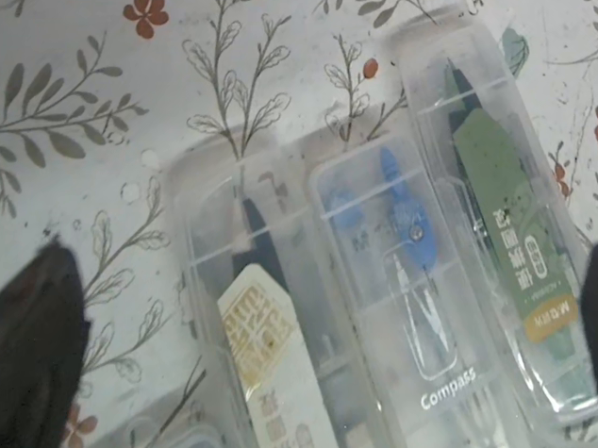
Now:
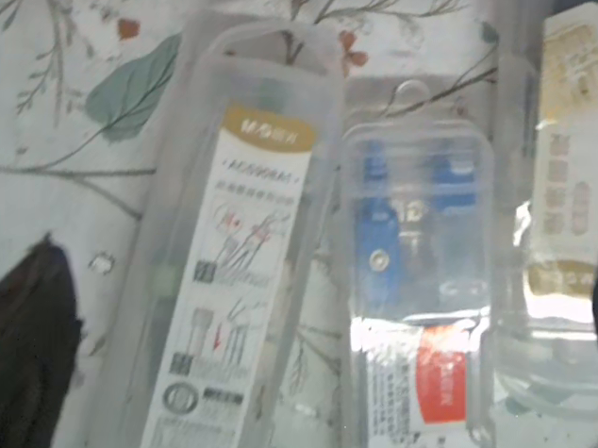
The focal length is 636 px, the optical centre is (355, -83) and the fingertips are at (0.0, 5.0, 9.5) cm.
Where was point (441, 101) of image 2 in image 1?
[178, 416]
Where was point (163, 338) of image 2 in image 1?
out of view
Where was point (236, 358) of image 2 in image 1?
out of view
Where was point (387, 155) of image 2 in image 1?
out of view
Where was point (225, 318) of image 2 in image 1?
out of view
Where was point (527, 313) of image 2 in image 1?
out of view
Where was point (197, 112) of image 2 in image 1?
out of view
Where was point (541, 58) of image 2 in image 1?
[227, 336]
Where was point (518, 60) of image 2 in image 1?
[212, 348]
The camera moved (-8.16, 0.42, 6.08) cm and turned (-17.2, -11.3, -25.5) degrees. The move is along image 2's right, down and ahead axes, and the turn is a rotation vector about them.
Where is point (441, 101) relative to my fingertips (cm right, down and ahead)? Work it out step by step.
Match in image 1: (178, 416)
Lens distortion: small
Without the rotation = (178, 416) rotated by (17.2, 11.3, 25.5) degrees = (198, 77)
Parallax in x = 198 - 441 = -243 px
Pixels from centre = 198 - 355 = -157 px
Depth = (focal length * move right - pixels from centre * move ahead) / parallax = (636 * (-8.16) - (-157) * 6.08) / (-243) = (-5189.76 - (-954.56)) / (-243) = -4235.2 / (-243) = 17.4 cm
Right of the camera: about 2.4 cm
Down from the camera: about 4.7 cm
From the fingertips = (right, down, depth) - fingertips = (2.4, 4.7, 17.4) - (0.0, 5.0, 9.5) = (2.4, -0.3, 7.9) cm
Between the fingers? no
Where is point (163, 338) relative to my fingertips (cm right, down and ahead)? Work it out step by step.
Match in image 1: out of view, so can't triangulate
Depth by eye: about 16.0 cm
Right of the camera: about -4.8 cm
Down from the camera: about 9.9 cm
From the fingertips = (right, down, depth) - fingertips = (-4.8, 9.9, 16.0) - (0.0, 5.0, 9.5) = (-4.8, 4.9, 6.5) cm
Between the fingers? no
